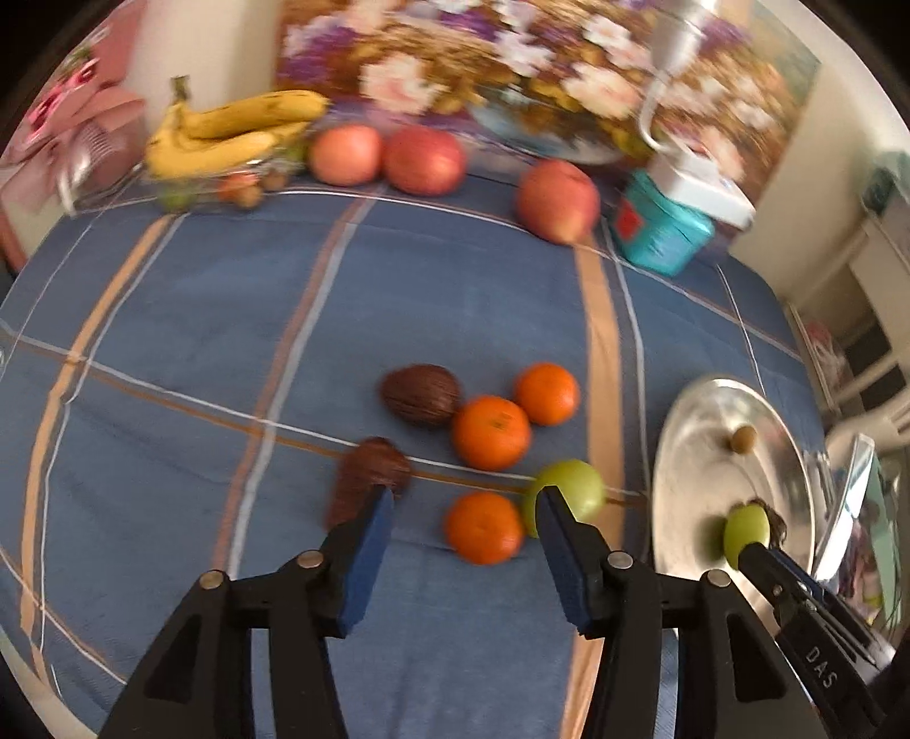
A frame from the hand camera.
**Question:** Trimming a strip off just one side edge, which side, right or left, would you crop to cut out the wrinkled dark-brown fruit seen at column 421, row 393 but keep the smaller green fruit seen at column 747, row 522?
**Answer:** left

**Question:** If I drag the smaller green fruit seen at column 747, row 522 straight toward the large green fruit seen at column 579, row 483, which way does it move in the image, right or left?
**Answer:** left

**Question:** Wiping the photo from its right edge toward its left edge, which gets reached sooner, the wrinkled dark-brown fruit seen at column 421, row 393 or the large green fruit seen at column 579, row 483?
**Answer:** the large green fruit

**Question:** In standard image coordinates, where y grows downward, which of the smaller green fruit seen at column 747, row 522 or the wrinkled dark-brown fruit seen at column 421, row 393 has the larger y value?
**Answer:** the smaller green fruit

